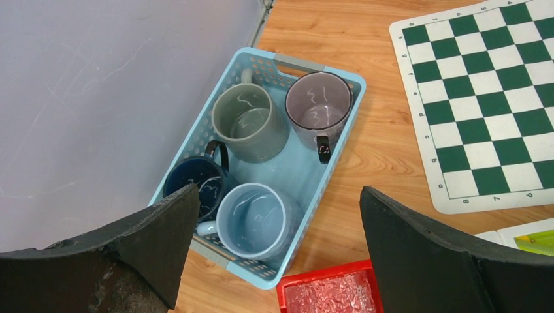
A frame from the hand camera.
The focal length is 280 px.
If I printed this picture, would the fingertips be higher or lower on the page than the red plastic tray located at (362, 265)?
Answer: higher
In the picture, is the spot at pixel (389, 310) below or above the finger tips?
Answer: below
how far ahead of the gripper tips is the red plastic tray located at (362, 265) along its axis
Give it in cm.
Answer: 2.1 centimeters
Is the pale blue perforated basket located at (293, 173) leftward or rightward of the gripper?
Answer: right
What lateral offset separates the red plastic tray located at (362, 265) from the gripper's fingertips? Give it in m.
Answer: right by 0.088 meters
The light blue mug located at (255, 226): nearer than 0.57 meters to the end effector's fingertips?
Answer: yep
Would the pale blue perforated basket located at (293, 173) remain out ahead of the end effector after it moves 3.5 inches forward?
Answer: yep
